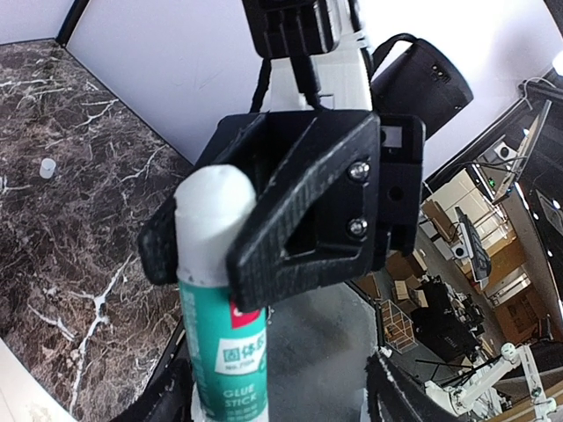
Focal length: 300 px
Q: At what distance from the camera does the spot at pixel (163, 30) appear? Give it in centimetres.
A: 61.4 centimetres
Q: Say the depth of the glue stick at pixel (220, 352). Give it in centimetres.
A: 7.2 centimetres
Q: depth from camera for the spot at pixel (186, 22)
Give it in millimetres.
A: 598 millimetres
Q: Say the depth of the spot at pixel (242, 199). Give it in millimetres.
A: 71 millimetres
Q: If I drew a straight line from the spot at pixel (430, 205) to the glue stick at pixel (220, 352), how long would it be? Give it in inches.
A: 29.7 inches
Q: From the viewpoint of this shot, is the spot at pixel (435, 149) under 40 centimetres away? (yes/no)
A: no
